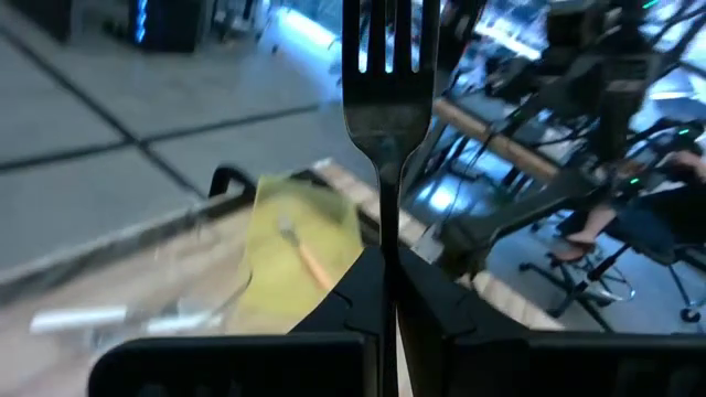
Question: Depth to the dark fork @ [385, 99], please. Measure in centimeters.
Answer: 9 cm

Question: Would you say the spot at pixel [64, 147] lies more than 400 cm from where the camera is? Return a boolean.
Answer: False

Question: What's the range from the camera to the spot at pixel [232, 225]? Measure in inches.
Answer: 24 in

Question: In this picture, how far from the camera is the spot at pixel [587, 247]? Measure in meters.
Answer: 2.25 m

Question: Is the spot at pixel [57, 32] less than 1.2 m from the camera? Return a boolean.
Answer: False

